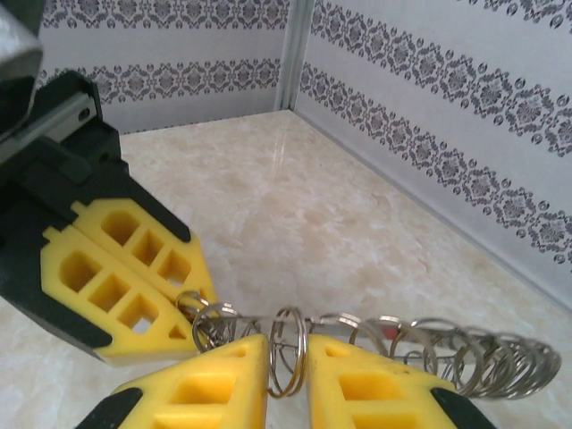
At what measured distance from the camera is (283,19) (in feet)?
2.53

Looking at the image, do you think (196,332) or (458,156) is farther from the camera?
(458,156)

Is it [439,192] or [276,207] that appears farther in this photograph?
[439,192]

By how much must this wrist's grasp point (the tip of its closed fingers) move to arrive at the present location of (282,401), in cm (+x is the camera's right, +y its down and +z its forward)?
(-0.4, 14.2, 24.5)

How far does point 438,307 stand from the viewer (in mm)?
458

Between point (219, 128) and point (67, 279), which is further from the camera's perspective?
point (219, 128)

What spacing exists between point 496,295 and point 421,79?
0.38 metres

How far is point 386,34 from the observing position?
64.1 cm

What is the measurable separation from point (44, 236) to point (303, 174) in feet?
1.84

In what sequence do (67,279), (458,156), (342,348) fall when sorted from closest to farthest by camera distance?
(342,348), (67,279), (458,156)

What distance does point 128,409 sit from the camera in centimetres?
5.8

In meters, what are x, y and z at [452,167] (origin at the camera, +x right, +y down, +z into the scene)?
(0.288, -0.088, 0.606)

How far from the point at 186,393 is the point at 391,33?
0.70m

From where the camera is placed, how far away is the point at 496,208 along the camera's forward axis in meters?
0.56

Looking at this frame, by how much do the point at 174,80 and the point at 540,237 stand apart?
2.336ft

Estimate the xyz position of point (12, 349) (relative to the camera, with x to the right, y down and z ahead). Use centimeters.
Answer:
(-26.2, 12.6, 33.3)

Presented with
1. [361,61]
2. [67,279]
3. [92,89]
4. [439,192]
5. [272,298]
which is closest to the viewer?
[67,279]

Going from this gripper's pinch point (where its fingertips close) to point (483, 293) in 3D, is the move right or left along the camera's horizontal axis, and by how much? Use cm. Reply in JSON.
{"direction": "right", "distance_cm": 27.6}

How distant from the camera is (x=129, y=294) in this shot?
0.384ft

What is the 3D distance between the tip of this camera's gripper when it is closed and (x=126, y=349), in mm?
55

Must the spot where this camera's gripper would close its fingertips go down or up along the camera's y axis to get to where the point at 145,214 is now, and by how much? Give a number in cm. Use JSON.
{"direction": "up", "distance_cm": 3.6}

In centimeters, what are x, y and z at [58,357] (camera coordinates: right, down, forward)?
(-21.9, 13.4, 33.4)

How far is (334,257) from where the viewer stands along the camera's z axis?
1.632ft

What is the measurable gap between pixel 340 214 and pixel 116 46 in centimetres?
49.2

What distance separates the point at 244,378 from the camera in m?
0.07

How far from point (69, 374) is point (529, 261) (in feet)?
2.05

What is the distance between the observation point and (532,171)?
20.10 inches
